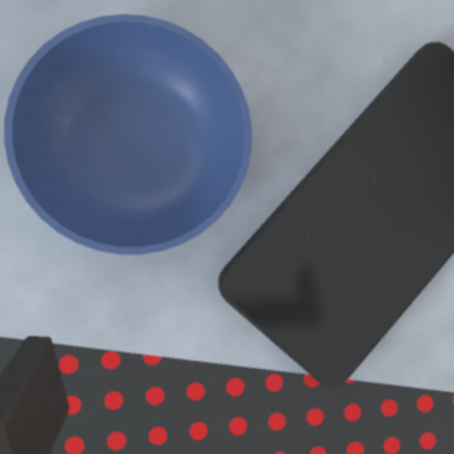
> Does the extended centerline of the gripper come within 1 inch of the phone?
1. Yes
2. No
2. No
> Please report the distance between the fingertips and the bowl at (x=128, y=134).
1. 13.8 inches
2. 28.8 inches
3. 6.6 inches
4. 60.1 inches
3. 6.6 inches
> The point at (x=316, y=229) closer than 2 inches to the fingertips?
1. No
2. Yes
1. No
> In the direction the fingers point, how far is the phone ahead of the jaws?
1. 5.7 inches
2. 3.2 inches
1. 5.7 inches
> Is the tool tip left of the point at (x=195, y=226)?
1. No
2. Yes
1. No
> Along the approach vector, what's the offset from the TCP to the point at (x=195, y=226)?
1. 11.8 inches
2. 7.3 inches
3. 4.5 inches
3. 4.5 inches
